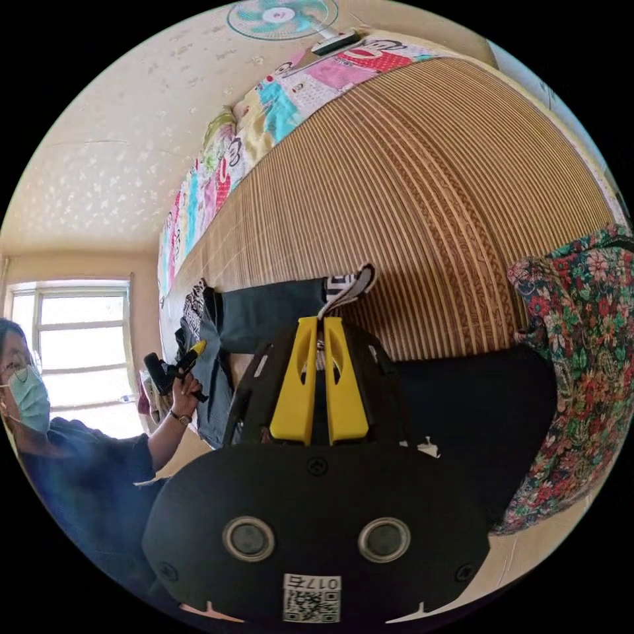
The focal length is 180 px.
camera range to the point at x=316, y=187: 24.6 cm
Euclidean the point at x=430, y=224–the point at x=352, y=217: 9.8 cm
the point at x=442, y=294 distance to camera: 16.0 cm
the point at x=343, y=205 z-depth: 21.8 cm
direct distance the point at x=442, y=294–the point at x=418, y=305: 2.7 cm
